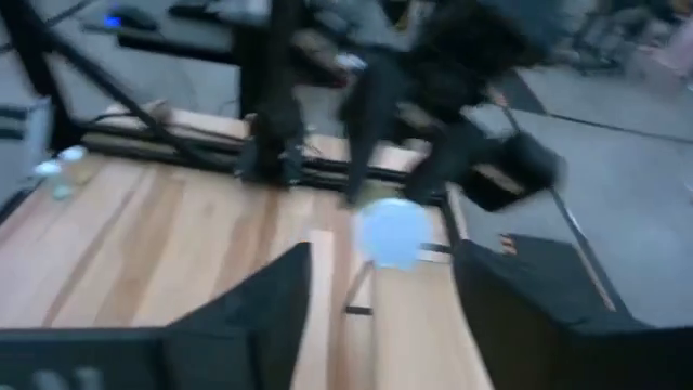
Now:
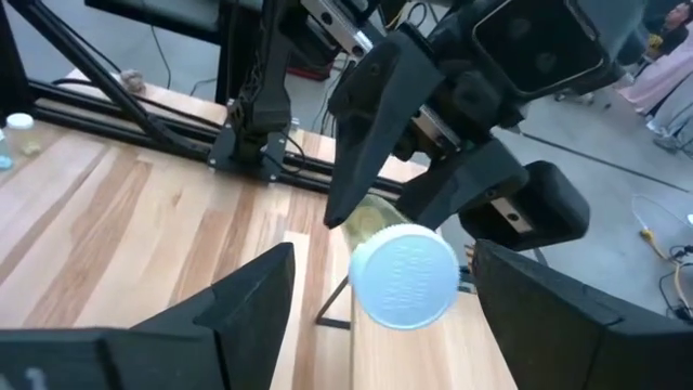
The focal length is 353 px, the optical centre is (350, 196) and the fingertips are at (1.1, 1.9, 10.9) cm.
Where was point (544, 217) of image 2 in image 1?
[523, 175]
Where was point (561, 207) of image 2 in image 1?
[531, 164]
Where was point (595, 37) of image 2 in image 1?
[518, 33]
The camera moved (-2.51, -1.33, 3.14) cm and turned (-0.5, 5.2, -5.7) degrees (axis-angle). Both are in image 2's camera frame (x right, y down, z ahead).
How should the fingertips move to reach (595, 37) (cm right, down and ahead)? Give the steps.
In image 1: (518, 33)
Lens distortion: small
Corrected for the turn = (518, 33) rotated by (0.5, -5.2, 5.7) degrees = (496, 51)
Shift in x = 496 − 595 = -99 px
Pixels from centre = 496 − 350 = 146 px
Depth = (focal length × move right − pixels from centre × move ahead) ÷ shift = (353 × (-2.51) − 146 × 3.14) ÷ (-99) = (-886.03 − 458.44) ÷ (-99) = -1344.47 ÷ (-99) = 13.6 cm
Right of the camera ≈ 9.6 cm
Down from the camera ≈ -6.2 cm
From the fingertips = (right, down, depth) − fingertips = (9.6, -6.2, 13.6) − (1.1, 1.9, 10.9) = (8.5, -8.1, 2.7) cm
Would the fingertips close on that exact spot? no
